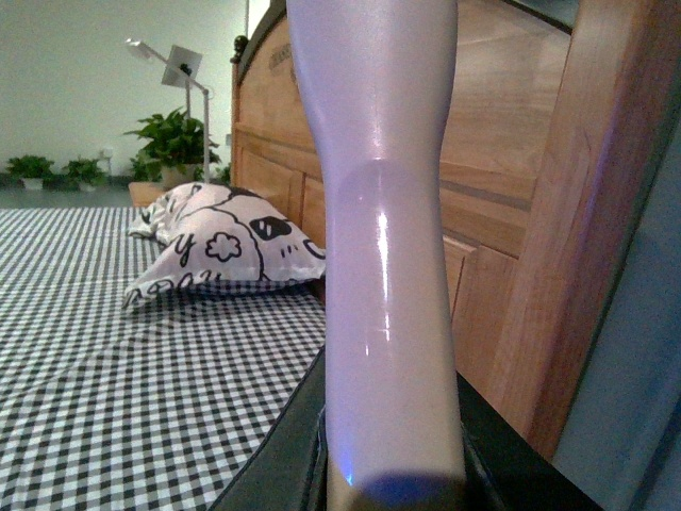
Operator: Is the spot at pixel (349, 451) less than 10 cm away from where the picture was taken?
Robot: Yes
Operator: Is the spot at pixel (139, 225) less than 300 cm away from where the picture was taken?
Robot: Yes
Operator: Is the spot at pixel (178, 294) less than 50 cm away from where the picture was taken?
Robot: No
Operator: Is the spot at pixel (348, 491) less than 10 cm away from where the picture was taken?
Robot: Yes
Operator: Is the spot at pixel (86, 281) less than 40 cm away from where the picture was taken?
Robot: No
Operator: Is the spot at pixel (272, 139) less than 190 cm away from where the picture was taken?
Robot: Yes
